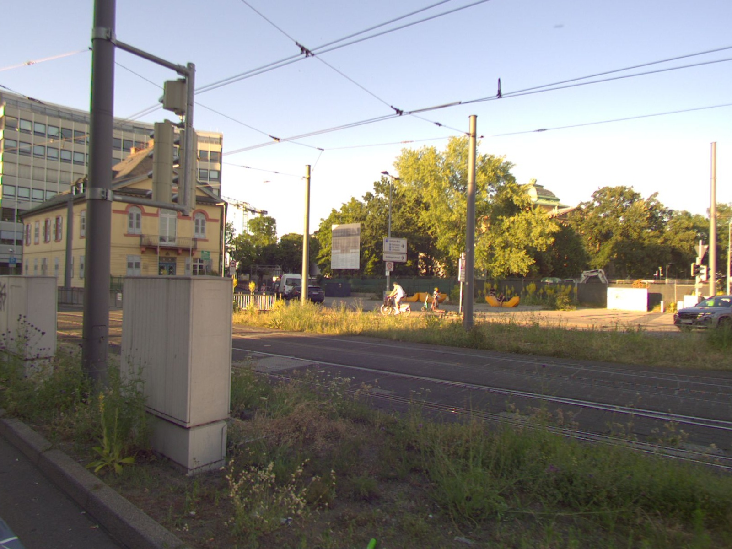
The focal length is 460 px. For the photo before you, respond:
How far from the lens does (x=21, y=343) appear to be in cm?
569

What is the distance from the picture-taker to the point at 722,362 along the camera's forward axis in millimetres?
10011

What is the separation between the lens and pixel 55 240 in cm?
4571

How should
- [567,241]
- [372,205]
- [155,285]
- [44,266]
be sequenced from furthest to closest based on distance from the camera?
[567,241] → [372,205] → [44,266] → [155,285]

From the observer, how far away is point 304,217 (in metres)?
19.3

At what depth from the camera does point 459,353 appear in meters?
10.3

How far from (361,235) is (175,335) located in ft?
188

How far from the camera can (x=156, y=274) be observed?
11.5ft

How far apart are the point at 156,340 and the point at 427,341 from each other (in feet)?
22.5

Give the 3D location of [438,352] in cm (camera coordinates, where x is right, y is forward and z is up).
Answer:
(163, 1040, -170)

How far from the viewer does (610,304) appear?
134 ft

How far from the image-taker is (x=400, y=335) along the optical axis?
493 inches

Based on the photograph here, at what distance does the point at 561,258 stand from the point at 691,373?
252 ft

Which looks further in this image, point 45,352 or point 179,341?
point 179,341

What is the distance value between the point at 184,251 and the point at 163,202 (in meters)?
37.6

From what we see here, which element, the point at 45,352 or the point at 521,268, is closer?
the point at 45,352

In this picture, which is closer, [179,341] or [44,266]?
[179,341]

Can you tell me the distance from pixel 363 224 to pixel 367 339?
55583 mm

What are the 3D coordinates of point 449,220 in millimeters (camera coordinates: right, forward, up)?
(10855, 60978, 6867)

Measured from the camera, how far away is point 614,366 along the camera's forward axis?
30.2 ft

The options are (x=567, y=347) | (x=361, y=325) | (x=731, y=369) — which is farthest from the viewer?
(x=361, y=325)

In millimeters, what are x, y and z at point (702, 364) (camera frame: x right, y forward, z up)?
(6558, 9436, -1712)

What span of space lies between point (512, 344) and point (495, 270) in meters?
52.3
